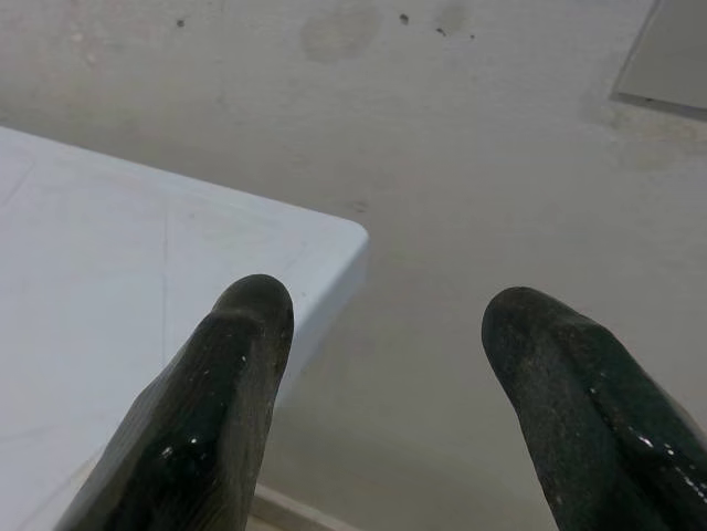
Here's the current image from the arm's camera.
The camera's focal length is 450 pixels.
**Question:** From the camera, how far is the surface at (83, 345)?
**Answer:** ~25.2 cm.

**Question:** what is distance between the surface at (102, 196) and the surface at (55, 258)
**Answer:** ~11.3 cm.

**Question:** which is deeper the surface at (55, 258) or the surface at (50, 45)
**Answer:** The surface at (50, 45).

